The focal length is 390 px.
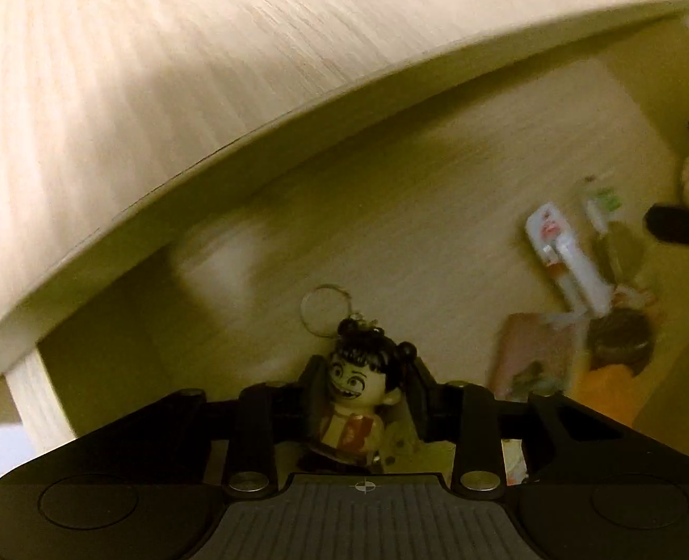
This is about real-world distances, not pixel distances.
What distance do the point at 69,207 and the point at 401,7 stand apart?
0.267ft

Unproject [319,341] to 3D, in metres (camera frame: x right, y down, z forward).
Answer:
(-0.010, 0.023, 0.150)

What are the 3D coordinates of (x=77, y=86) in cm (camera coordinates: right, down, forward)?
(-5.9, -4.1, 6.6)

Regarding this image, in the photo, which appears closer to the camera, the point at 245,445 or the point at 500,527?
the point at 500,527

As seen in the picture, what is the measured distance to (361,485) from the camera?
0.063m

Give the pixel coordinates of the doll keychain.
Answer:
[358,399]

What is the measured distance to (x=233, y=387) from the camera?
143 millimetres

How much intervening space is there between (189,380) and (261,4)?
0.411 feet

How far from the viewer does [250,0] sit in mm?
74

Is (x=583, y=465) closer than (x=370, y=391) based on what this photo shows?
Yes

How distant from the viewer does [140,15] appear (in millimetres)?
72

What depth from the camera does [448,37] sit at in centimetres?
7.5

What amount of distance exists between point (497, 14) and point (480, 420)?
0.098 m

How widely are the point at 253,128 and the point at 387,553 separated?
2.79 inches

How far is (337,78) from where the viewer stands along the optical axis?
0.230 feet

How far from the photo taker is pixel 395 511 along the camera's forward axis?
0.056 m

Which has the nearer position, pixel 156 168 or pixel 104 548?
pixel 104 548

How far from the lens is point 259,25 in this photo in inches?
2.84
